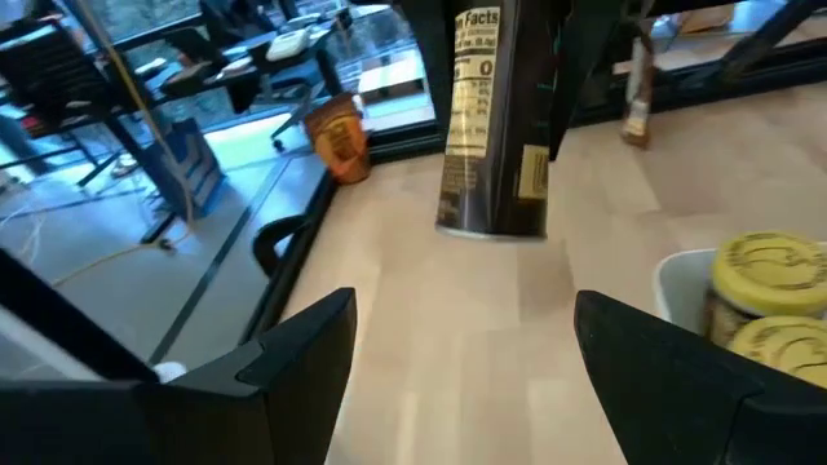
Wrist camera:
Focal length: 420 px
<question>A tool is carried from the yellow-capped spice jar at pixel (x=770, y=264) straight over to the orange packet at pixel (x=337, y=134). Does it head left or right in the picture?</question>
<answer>left</answer>
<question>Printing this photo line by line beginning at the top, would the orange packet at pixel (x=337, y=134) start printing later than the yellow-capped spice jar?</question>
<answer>no</answer>
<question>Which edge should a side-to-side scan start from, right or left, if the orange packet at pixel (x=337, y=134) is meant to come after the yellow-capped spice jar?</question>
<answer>right</answer>
